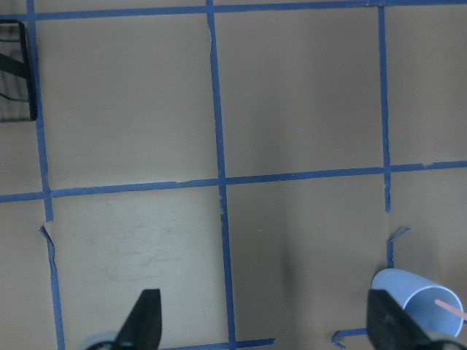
I want to know the distance between the gripper fingertips and the pink chopstick. Round it. Reply in plain English. Answer: The gap is 37 cm.
